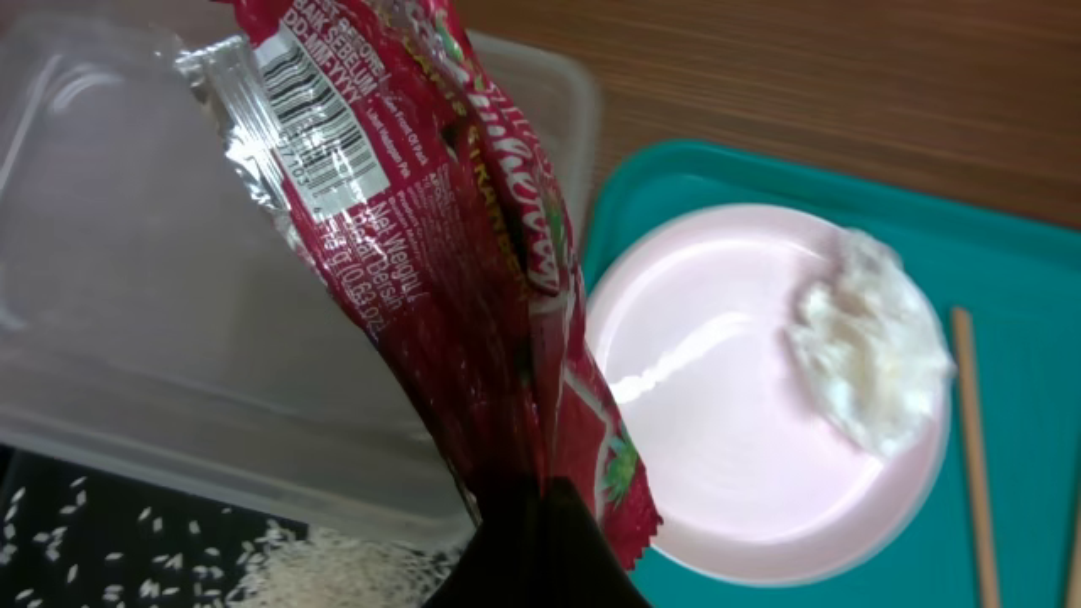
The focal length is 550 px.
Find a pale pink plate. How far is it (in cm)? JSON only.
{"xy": [782, 504], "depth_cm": 28.3}
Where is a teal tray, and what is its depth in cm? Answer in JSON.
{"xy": [992, 262], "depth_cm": 30.3}
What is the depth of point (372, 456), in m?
0.288
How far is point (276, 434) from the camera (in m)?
0.289
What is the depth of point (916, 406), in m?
0.272
